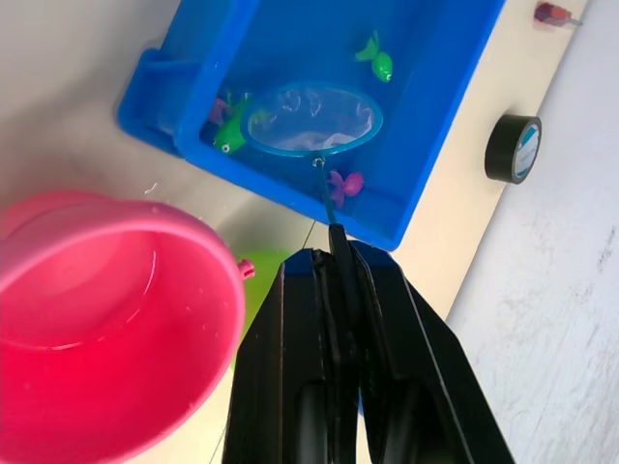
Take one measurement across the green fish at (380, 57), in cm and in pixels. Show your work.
Real size ≈ 2.6 cm
Opposite edges: (366, 45), (392, 67)
Size in the image = √((392 - 366)² + (67 - 45)²) = 34 px
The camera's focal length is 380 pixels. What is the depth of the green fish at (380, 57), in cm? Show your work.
Distance = focal length · real size / size in the image = 380 · 2.6 / 34 = 29.1 cm
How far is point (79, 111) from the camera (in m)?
0.179
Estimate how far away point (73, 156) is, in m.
0.180
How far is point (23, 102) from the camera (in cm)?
16.4
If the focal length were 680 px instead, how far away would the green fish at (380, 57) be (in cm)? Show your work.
Distance = focal length · real size / size in the image = 680 · 2.6 / 34 = 52.0 cm
